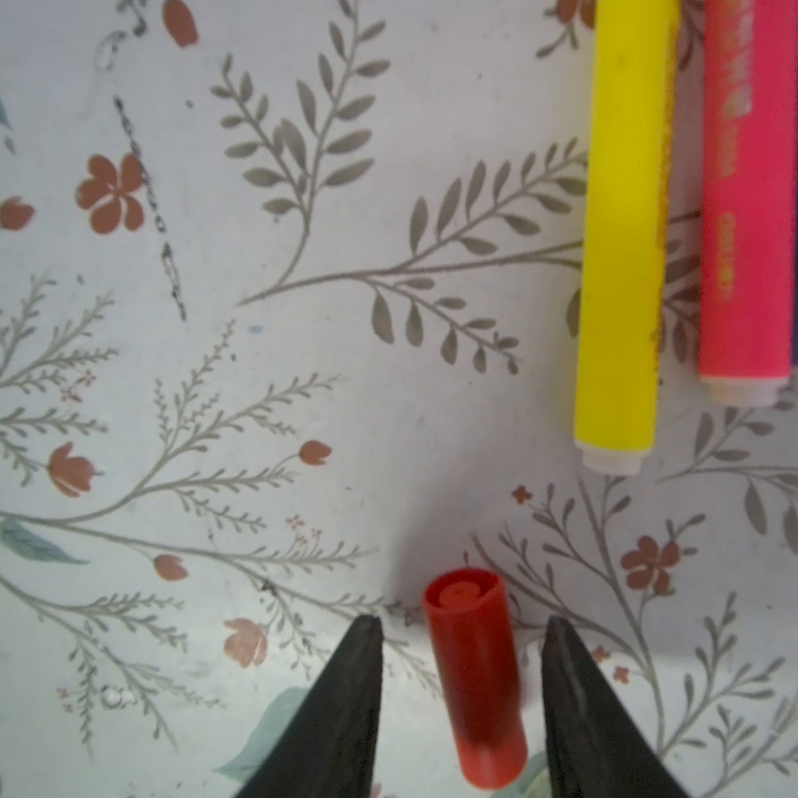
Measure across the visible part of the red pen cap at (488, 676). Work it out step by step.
Real size ~ 1.6 cm
Endpoints: (443, 686), (518, 671)
Size in the image = sqrt((518 - 443)**2 + (686 - 671)**2) = 76 px
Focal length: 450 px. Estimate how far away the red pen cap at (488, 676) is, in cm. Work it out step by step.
Depth = focal length * real size / size in the image = 450 * 1.6 / 76 = 9.5 cm
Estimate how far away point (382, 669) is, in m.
0.097
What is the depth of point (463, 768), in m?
0.098
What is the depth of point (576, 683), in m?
0.072
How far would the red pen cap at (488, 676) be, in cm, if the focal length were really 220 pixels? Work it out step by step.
Depth = focal length * real size / size in the image = 220 * 1.6 / 76 = 4.6 cm
